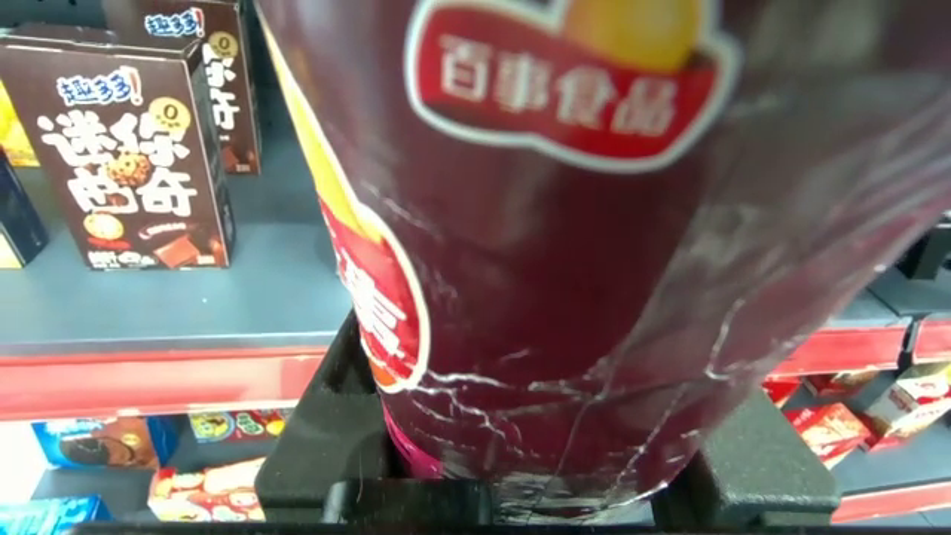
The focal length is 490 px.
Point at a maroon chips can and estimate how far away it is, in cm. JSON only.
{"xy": [107, 91], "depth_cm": 25.6}
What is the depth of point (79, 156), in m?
0.274
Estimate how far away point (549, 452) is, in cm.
6.4
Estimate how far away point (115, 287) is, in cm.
32.0
